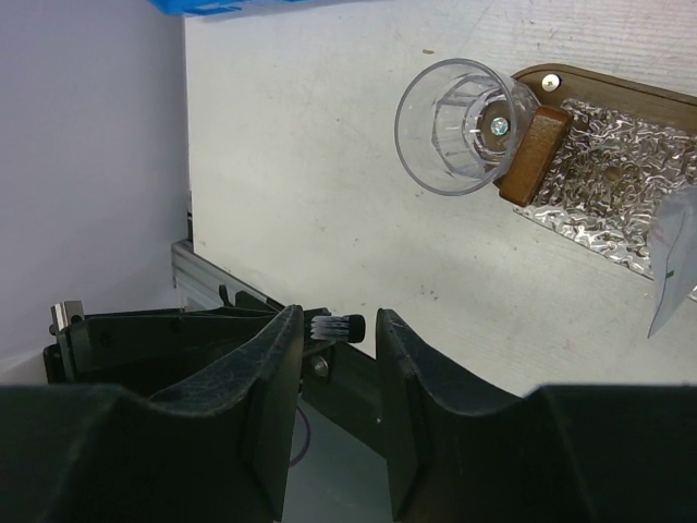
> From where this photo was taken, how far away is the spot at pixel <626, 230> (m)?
Roughly 0.242 m
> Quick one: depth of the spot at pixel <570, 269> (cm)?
Roughly 35.5 cm
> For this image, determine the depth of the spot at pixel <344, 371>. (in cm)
Roughly 56.7 cm
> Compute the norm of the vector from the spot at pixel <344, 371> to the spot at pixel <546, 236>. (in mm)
Roughly 315 mm
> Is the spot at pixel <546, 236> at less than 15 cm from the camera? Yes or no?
No
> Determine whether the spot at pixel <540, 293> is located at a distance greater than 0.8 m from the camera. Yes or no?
No
